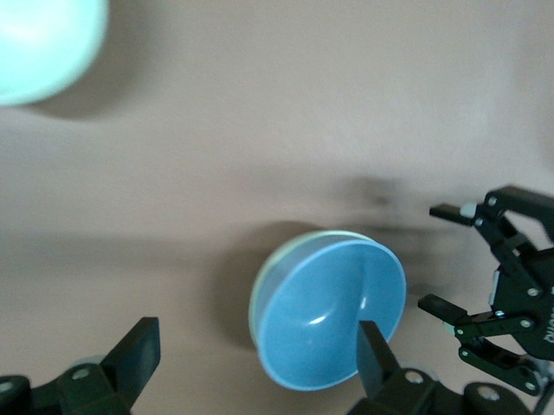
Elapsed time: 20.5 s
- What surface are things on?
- They are on a plain, light greyish-beige surface.
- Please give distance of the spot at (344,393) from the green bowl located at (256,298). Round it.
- About 19 cm
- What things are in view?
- A blue bowl nested with a pale green one, part of a mint-coloured round item, and black robotic gripper parts.
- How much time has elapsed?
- 20.5 s
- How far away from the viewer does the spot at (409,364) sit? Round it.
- About 37 cm
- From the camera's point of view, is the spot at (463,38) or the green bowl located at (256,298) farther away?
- The spot at (463,38)
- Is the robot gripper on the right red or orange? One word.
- Black
